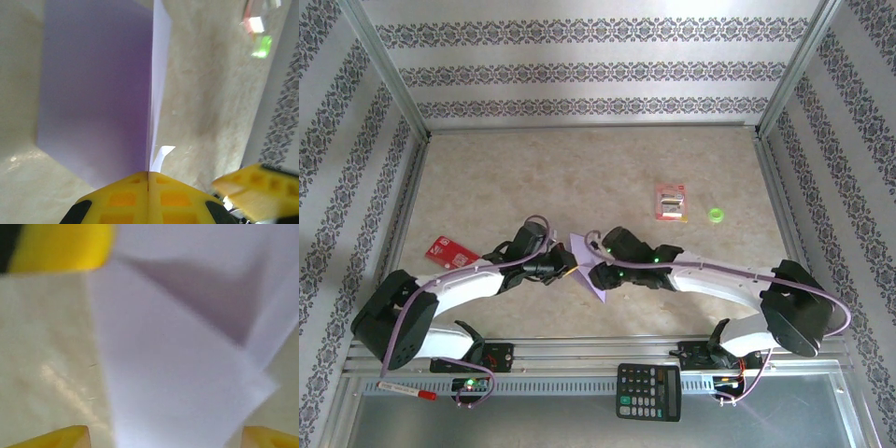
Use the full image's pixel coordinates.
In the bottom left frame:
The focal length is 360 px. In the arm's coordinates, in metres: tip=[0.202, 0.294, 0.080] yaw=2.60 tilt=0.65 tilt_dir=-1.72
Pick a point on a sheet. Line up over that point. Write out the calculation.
Sheet: at (173, 397)
Going straight down, the gripper lands at: (208, 409)
Gap right in the picture ≈ -0.016 m
Gap up in the picture ≈ 0.005 m
Picture right, in the arm's axes = (cos(yaw), sin(yaw)) = (cos(2.60), sin(2.60)) = (-0.857, 0.516)
Picture up, in the arm's axes = (-sin(yaw), cos(yaw)) = (-0.516, -0.857)
Move = gap right × picture right + gap up × picture up = -0.016 × (-0.857, 0.516) + 0.005 × (-0.516, -0.857) = (0.011, -0.013) m
Target = tip + move = (0.202, 0.294) + (0.011, -0.013) = (0.213, 0.281) m
Length of the move = √(0.011² + (-0.013)²) = 0.017 m
Lined up before the move (within 0.02 m)? 0.017 < 0.02, so yes
